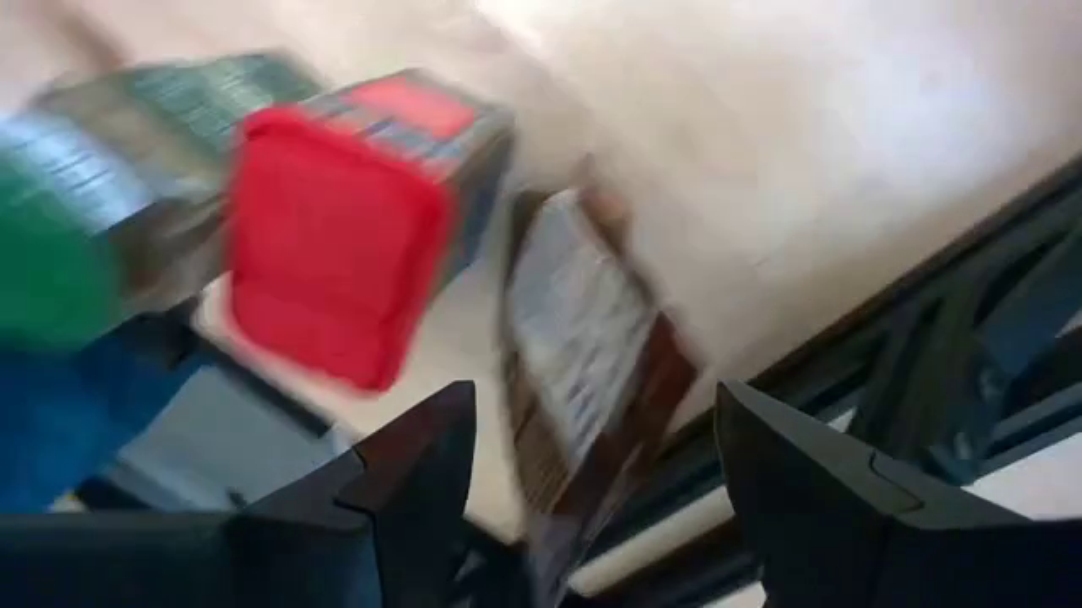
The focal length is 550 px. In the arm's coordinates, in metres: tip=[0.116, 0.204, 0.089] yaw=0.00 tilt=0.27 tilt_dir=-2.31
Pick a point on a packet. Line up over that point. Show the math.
Packet: pixel (575, 370)
Where the gripper would land: (597, 390)
Error right in the image ≈ -0.005 m
Error up in the image ≈ -0.001 m
Image right, in the arm's axes = (cos(yaw), sin(yaw)) = (cos(0.00), sin(0.00)) = (1.000, 0.000)
Image up, in the arm's axes = (-sin(yaw), cos(yaw)) = (0.000, 1.000)
Move = error right × image right + error up × image up = -0.005 × (1.000, 0.000) + (-0.001) × (0.000, 1.000) = (-0.005, -0.001) m
Goal = tip + move = (0.116, 0.204) + (-0.005, -0.001) = (0.111, 0.203) m
Distance to move = √((-0.005)² + (-0.001)²) = 0.005 m
Lined up before moving (within 0.02 m)? 0.005 < 0.02, so yes
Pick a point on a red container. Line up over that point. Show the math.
Red container: pixel (347, 220)
Where the gripper would land: (597, 390)
Error right in the image ≈ -0.058 m
Error up in the image ≈ 0.026 m
Image right, in the arm's axes = (cos(yaw), sin(yaw)) = (cos(0.00), sin(0.00)) = (1.000, 0.000)
Image up, in the arm's axes = (-sin(yaw), cos(yaw)) = (0.000, 1.000)
Move = error right × image right + error up × image up = -0.058 × (1.000, 0.000) + 0.026 × (0.000, 1.000) = (-0.058, 0.026) m
Goal = tip + move = (0.116, 0.204) + (-0.058, 0.026) = (0.058, 0.230) m
Distance to move = √((-0.058)² + 0.026²) = 0.064 m
Lined up before moving (within 0.02 m)? 0.064 ≥ 0.02, so no
